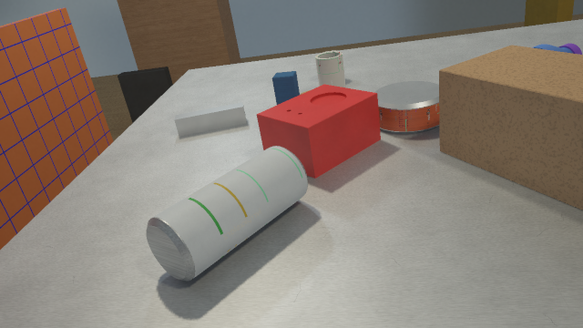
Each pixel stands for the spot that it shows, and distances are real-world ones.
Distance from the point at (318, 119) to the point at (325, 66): 21 cm
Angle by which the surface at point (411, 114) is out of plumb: 0°
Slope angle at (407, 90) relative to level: 0°
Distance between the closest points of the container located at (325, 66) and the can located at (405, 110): 9 cm
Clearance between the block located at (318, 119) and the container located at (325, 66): 10 cm
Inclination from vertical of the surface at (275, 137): 0°
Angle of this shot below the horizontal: 26°
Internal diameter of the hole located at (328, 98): 4 cm
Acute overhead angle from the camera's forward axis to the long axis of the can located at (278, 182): 45°
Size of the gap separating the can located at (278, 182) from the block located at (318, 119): 4 cm
